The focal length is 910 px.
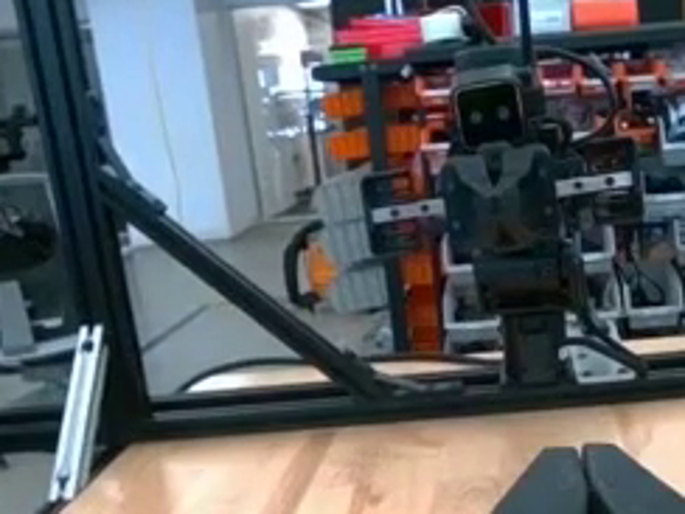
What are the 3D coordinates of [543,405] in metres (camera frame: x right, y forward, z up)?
(0.176, 0.768, -0.130)

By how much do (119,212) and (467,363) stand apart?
1.126 ft

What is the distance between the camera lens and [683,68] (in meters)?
2.526

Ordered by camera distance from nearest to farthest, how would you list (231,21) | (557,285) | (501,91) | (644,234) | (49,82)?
1. (501,91)
2. (557,285)
3. (49,82)
4. (644,234)
5. (231,21)

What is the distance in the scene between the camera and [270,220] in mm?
5596

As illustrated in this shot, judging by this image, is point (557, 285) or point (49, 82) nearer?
point (557, 285)

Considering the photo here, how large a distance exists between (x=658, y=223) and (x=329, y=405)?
2.062m

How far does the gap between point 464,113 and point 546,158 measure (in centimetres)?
6.8

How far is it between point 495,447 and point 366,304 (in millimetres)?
2691

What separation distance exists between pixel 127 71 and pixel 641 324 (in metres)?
3.831

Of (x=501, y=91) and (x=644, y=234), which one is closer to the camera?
(x=501, y=91)

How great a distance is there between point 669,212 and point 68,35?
2.085 meters

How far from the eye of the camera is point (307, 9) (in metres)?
5.430

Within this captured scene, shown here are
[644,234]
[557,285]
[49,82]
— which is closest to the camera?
[557,285]

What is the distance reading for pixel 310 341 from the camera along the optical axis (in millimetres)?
806

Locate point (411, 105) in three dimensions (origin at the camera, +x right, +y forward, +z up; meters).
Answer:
(0.241, 3.064, 0.503)

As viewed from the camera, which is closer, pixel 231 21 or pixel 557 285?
pixel 557 285

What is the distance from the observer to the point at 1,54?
5429 mm

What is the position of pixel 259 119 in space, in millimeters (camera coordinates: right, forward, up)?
(-463, 5600, 810)

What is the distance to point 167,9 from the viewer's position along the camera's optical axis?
550.3cm

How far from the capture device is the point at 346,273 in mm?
3400

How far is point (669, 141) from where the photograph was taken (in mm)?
2532

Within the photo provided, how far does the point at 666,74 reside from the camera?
2.536 metres
